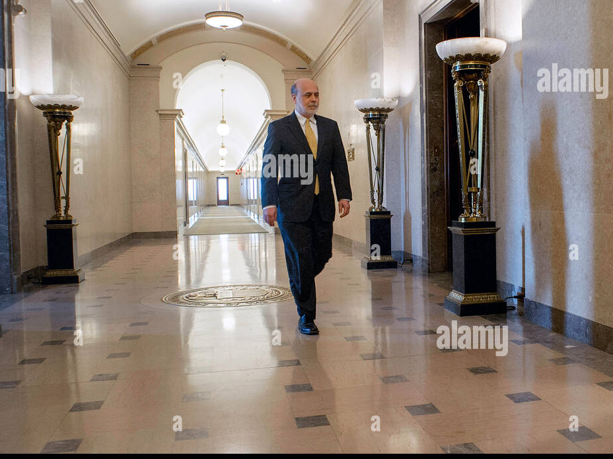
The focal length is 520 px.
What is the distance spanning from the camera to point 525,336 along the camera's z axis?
3.95m

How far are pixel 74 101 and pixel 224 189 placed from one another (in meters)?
47.6

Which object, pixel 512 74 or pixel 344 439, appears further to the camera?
pixel 512 74

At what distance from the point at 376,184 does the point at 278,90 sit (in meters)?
7.59

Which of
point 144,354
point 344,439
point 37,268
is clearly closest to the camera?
point 344,439

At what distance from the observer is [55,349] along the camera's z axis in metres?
3.72

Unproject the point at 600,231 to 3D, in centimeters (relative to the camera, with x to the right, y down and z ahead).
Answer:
(194, 0, 358)

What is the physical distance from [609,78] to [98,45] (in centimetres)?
931

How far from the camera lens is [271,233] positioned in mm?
14423

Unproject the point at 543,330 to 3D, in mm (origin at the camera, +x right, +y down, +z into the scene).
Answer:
(1787, 761, 4123)

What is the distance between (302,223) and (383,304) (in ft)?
5.06

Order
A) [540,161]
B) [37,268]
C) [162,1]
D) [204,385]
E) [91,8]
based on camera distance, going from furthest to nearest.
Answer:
[162,1] > [91,8] > [37,268] > [540,161] > [204,385]

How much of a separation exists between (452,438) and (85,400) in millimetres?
1829

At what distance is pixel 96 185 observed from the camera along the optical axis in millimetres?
9282

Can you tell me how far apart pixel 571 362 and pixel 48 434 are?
2.94 meters

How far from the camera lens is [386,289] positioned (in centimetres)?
586

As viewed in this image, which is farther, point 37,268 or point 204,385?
point 37,268

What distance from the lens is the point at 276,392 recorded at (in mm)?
2853

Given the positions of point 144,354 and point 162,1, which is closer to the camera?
point 144,354

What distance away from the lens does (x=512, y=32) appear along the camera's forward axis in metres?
4.70

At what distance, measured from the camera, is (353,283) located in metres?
6.28

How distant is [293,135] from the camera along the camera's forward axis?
13.0 ft

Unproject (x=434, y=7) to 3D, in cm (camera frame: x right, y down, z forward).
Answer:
(162, -282, 657)
